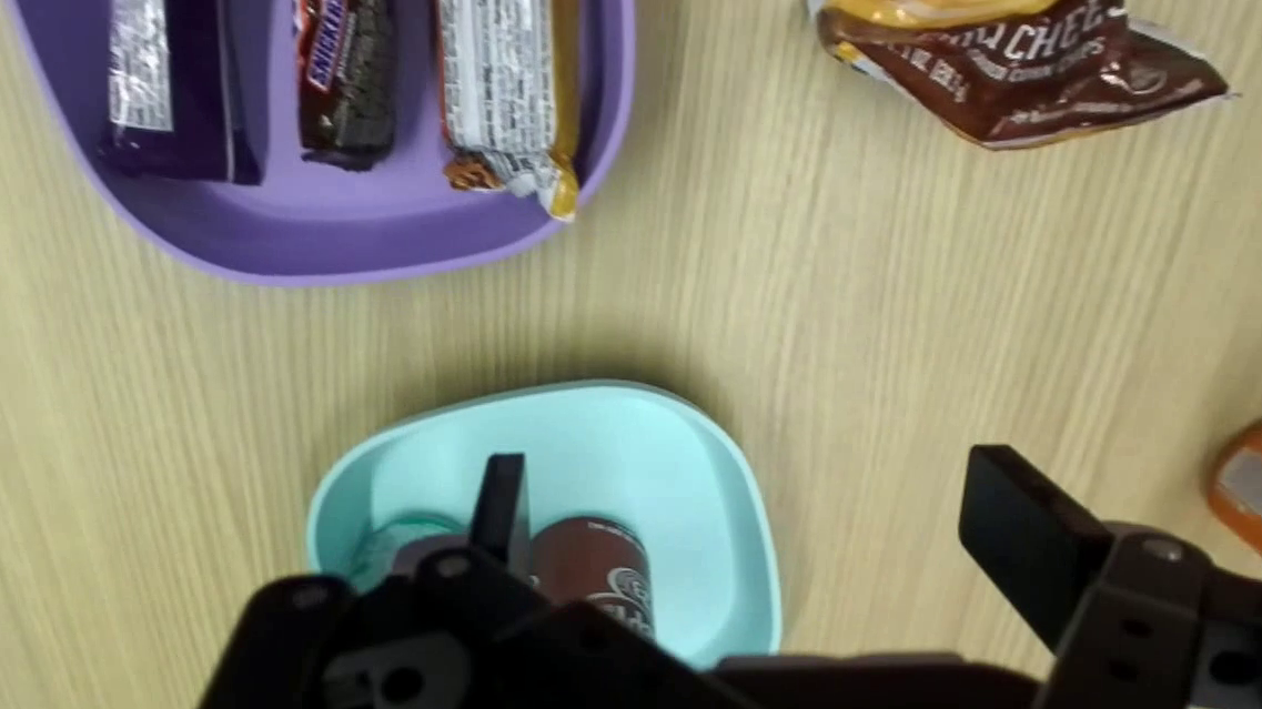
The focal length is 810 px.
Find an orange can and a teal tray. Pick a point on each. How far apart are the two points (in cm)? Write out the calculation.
Orange can: pixel (1254, 473), depth ≈ 32.0 cm
Teal tray: pixel (633, 458), depth ≈ 33.9 cm
Gap across the image ≈ 24.4 cm
Depth gap = 33.9 − 32.0 = 1.9 cm
Total distance = √(gap across the image² + depth gap²) = √(24.4² + 1.9²) = 24.5 cm
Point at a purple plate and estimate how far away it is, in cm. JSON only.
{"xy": [322, 229], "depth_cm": 29.5}
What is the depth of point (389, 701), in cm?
10.2
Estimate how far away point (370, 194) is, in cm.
29.3
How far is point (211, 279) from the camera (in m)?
0.310
